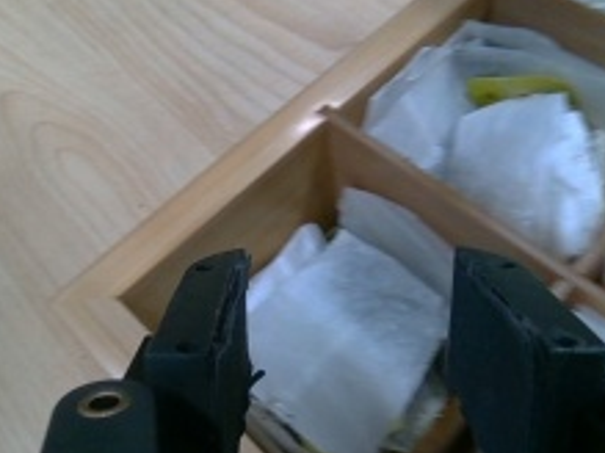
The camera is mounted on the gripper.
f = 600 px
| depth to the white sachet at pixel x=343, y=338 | 13.4 centimeters |
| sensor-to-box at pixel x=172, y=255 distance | 13.6 centimeters |
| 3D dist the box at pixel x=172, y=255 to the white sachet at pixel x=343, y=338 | 4.3 centimeters |
